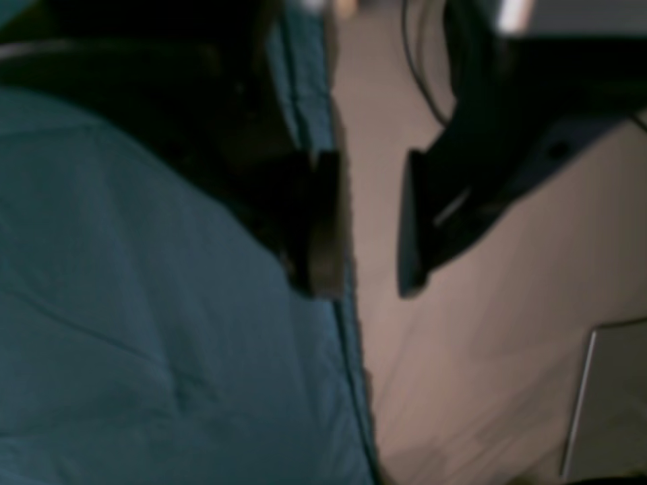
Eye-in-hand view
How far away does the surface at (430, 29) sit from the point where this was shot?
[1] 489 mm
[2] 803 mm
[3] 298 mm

[3]

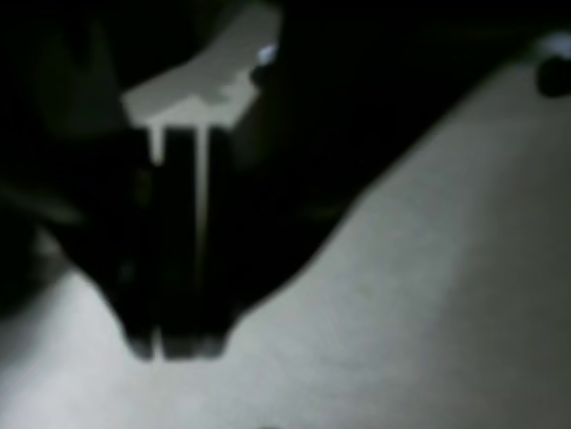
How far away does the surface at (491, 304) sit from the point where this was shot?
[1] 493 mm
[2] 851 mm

[2]

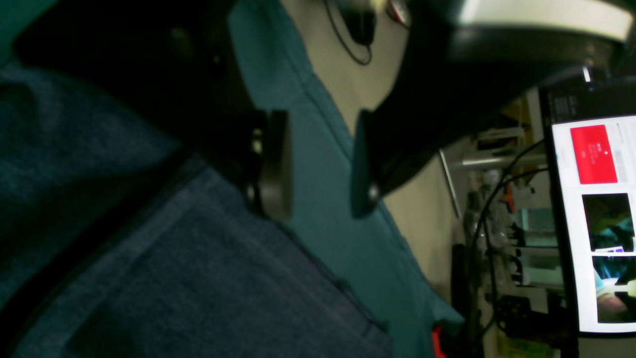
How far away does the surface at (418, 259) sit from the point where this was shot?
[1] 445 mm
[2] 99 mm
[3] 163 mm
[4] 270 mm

[1]

